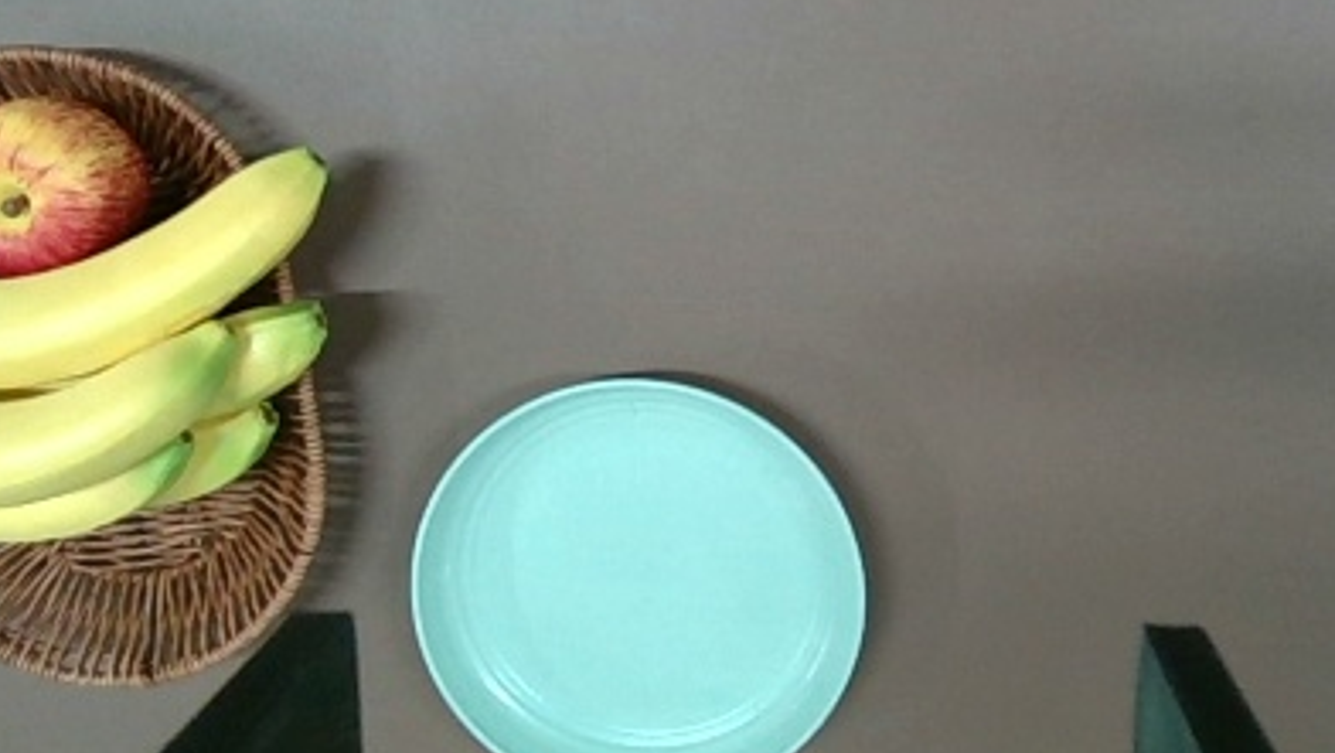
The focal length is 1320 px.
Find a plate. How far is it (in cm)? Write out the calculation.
Position in the image: (638, 560)
Edges: (413, 592), (863, 592)
Apparent span = 863 - 413 = 450 px
Physical span ≈ 19.8 cm
Depth = focal length × physical span / apparent span = 1320 × 19.8 / 450 = 58.1 cm
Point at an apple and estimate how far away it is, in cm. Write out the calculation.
Position in the image: (42, 182)
Edges: (10, 99), (64, 261)
Apparent span = √((64 - 10)² + (261 - 99)²) = 171 px
Physical span ≈ 6.6 cm
Depth = focal length × physical span / apparent span = 1320 × 6.6 / 171 = 50.9 cm
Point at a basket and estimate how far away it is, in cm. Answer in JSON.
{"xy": [137, 601], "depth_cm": 58.9}
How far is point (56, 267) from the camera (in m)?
0.508
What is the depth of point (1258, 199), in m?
0.568
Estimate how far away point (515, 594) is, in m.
0.597
